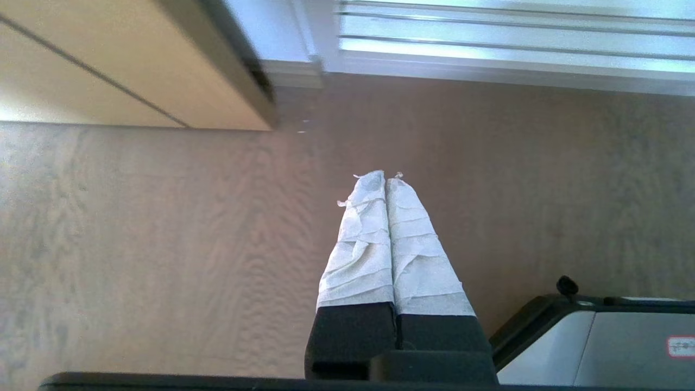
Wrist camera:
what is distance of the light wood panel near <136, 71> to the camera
41.9 cm
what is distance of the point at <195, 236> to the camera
65.1 cm
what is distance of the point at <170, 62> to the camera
39.0 cm
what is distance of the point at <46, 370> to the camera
65.0 cm
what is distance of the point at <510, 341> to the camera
42.1 cm
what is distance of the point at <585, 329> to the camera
38.0 cm
